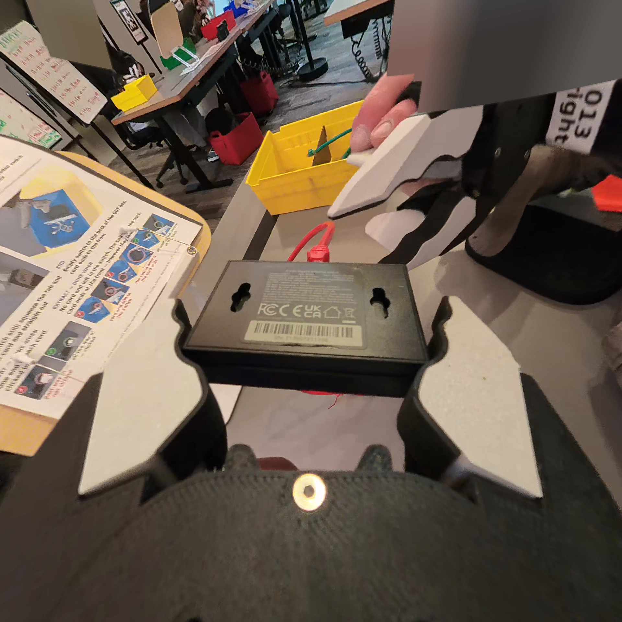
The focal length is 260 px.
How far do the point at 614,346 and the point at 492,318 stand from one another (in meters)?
0.11

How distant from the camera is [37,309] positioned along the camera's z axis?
11.19 inches

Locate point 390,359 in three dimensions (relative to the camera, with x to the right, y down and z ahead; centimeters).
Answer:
(2.5, 1.5, 8.3)

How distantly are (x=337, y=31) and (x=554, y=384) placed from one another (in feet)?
17.64

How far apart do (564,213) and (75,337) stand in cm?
65.5

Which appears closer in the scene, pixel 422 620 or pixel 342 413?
pixel 422 620

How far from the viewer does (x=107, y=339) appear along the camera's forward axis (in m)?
0.30

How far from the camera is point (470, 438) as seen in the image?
6.2 centimetres

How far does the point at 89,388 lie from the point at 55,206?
0.39 metres

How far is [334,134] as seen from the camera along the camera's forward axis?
2.074 feet

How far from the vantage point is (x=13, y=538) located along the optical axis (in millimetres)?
47

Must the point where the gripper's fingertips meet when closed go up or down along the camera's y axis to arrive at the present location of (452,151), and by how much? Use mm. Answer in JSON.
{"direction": "up", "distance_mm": 75}

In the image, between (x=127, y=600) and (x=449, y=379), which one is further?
(x=449, y=379)

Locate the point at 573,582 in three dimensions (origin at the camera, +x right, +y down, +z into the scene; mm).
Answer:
(42, 44, 42)

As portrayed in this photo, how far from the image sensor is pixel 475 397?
71 millimetres

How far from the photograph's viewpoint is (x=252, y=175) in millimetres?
584

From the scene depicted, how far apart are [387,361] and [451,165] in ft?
0.53

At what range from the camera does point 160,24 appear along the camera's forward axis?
6.041 ft

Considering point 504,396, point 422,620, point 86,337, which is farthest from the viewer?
point 86,337

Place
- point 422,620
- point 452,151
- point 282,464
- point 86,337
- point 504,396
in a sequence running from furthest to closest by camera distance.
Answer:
point 282,464 > point 86,337 > point 452,151 > point 504,396 > point 422,620

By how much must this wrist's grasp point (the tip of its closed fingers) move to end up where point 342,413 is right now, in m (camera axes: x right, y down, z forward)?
(0.042, 0.150, 0.213)

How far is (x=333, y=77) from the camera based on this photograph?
2.94m

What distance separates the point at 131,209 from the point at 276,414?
1.161 ft

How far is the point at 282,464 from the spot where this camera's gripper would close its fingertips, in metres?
0.29

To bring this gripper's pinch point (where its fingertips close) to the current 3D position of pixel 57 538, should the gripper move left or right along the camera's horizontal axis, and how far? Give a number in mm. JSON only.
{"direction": "left", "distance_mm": 45}

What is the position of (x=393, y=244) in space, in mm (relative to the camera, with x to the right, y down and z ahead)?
(58, -47, 184)
